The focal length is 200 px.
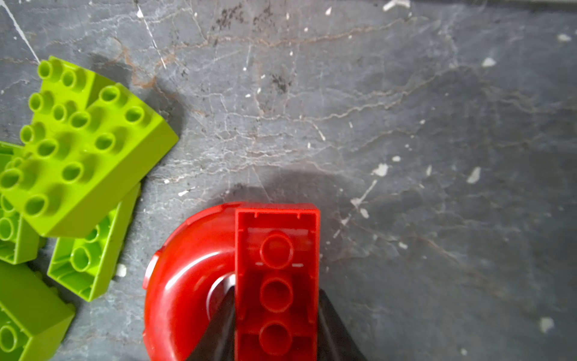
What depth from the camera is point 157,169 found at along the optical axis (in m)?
0.12

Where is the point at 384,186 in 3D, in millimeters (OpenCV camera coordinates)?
(50, 2, 93)

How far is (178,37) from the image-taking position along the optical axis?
11.3 cm

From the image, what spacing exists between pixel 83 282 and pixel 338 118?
159mm

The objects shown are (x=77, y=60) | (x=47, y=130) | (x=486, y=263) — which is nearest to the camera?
(x=486, y=263)

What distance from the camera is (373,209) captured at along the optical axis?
9.4cm

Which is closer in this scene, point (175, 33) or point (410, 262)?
point (410, 262)

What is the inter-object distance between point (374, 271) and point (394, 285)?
0.033ft

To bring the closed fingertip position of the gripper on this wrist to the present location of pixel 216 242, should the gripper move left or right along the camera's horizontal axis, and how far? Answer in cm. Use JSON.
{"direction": "left", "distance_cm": 2.3}

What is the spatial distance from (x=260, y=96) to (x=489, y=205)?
0.11m

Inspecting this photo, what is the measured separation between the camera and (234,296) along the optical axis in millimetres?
83

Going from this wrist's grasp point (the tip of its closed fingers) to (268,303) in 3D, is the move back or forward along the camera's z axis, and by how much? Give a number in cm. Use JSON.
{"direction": "back", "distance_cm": 2.1}

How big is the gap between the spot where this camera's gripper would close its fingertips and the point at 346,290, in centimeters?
3.5

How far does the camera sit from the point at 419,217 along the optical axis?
3.57 inches

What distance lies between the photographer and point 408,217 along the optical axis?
9.1 cm

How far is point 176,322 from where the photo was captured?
0.09m

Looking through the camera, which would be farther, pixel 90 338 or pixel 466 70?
pixel 90 338

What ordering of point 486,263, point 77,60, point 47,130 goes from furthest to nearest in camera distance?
point 77,60 → point 47,130 → point 486,263

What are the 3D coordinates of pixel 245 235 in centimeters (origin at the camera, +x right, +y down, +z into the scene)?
(-1.2, 2.0, 7.8)

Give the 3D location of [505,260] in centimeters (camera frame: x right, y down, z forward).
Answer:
(9.7, 3.1, 8.5)

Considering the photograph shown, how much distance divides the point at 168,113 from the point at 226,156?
42 mm

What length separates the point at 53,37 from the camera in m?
0.13

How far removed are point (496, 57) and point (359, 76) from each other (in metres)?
0.05

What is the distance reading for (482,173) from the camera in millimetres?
86

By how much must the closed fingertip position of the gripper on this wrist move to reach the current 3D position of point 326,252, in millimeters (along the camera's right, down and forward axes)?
(26, -18, 4)

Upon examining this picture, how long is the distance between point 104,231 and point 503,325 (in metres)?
0.19

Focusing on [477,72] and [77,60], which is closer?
[477,72]
